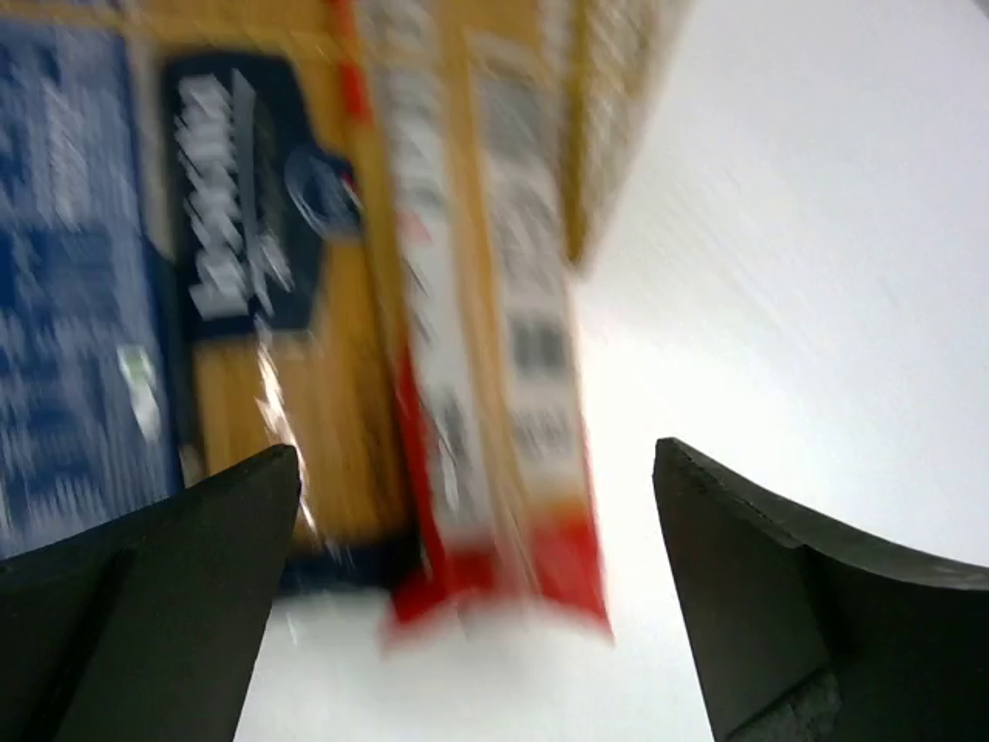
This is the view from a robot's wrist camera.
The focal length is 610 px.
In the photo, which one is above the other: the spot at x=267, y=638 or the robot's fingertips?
the robot's fingertips
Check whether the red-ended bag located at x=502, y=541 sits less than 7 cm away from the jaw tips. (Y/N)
Y
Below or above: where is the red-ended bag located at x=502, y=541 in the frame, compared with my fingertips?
below
